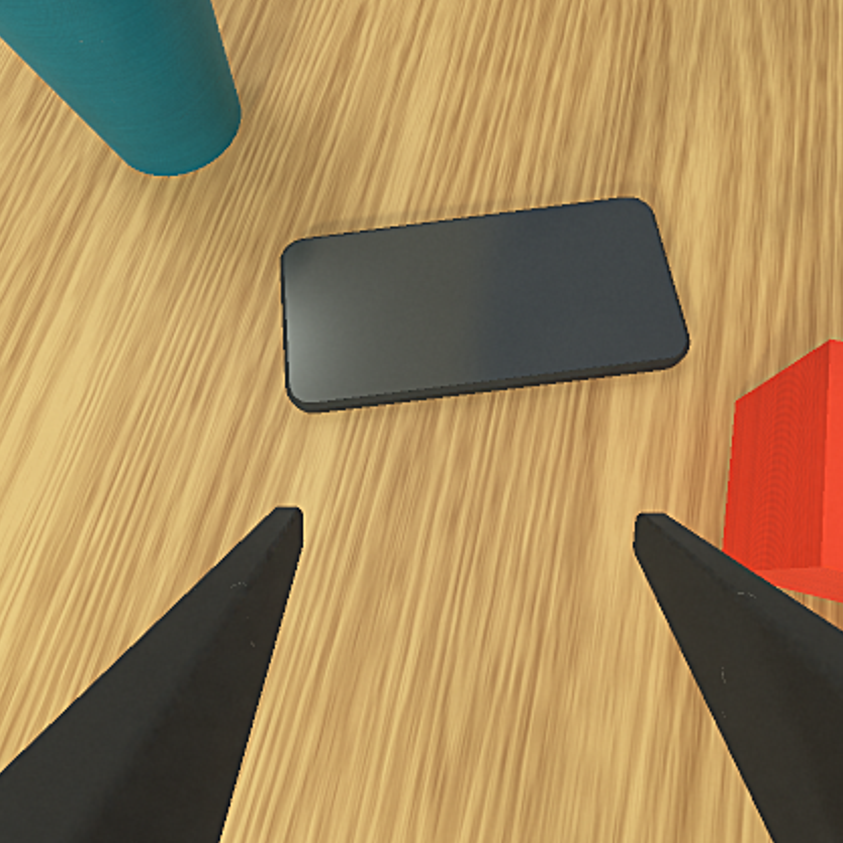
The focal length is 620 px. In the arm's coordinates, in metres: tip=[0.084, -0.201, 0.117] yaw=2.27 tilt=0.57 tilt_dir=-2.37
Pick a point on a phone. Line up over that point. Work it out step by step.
Phone: pixel (478, 306)
Where the gripper would land: (461, 550)
Offset right in the picture ≈ 0.006 m
Offset up in the picture ≈ 0.083 m
Picture right, in the arm's axes = (cos(yaw), sin(yaw)) = (cos(2.27), sin(2.27)) = (-0.644, 0.765)
Picture up, in the arm's axes = (-sin(yaw), cos(yaw)) = (-0.765, -0.644)
Move = offset right × picture right + offset up × picture up = 0.006 × (-0.644, 0.765) + 0.083 × (-0.765, -0.644) = (-0.067, -0.049) m
New position = tip + move = (0.084, -0.201) + (-0.067, -0.049) = (0.017, -0.250) m
Length of the move = √((-0.067)² + (-0.049)²) = 0.083 m
Lined up to begin with (within 0.02 m)? 0.083 ≥ 0.02, so no
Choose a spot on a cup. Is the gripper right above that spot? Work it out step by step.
Cup: pixel (87, 3)
Where the gripper would land: (461, 550)
Offset right in the picture ≈ -0.105 m
Offset up in the picture ≈ 0.142 m
Picture right, in the arm's axes = (cos(yaw), sin(yaw)) = (cos(2.27), sin(2.27)) = (-0.644, 0.765)
Picture up, in the arm's axes = (-sin(yaw), cos(yaw)) = (-0.765, -0.644)
Move = offset right × picture right + offset up × picture up = -0.105 × (-0.644, 0.765) + 0.142 × (-0.765, -0.644) = (-0.041, -0.172) m
New position = tip + move = (0.084, -0.201) + (-0.041, -0.172) = (0.043, -0.373) m
Length of the move = √((-0.041)² + (-0.172)²) = 0.177 m
Lined up (within 0.02 m)? 0.177 ≥ 0.02, so no
